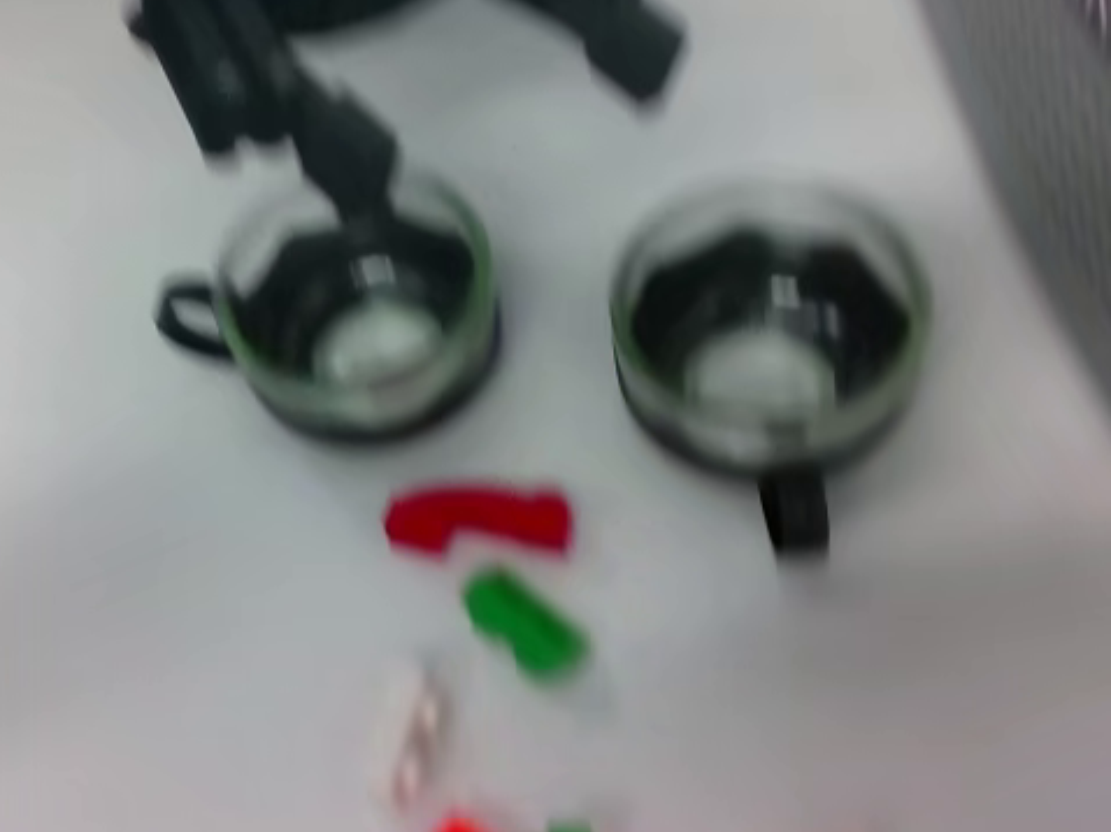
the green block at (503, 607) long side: 33 millimetres
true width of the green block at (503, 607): 15 millimetres
